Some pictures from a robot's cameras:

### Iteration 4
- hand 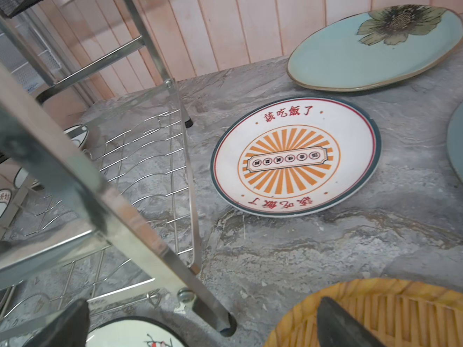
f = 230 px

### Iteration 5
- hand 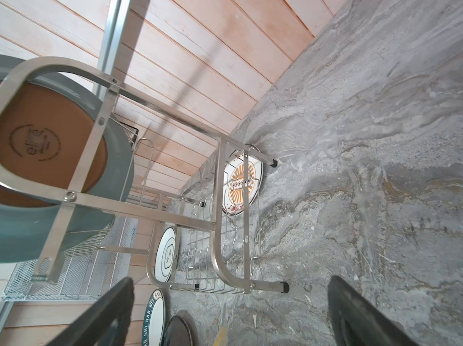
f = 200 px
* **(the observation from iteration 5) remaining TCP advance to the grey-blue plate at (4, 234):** 8.1 cm

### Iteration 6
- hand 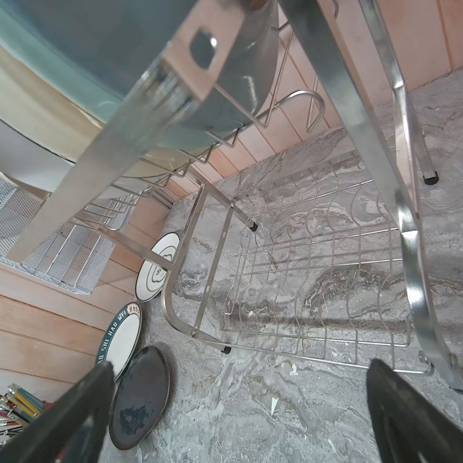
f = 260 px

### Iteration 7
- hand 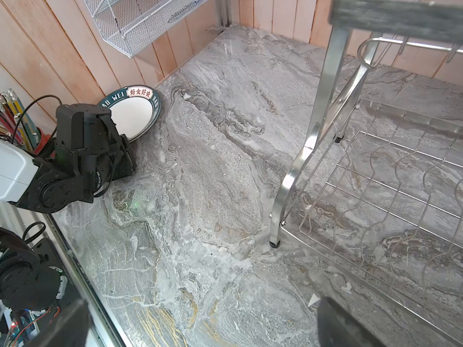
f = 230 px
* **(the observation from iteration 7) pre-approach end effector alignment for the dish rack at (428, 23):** 8.4 cm to the right, 9.6 cm up
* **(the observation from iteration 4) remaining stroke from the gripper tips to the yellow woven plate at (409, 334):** 2.1 cm
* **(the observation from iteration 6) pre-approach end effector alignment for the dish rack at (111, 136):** 3.4 cm to the left, 7.6 cm up
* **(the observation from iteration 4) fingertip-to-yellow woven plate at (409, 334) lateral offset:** 12.3 cm to the right
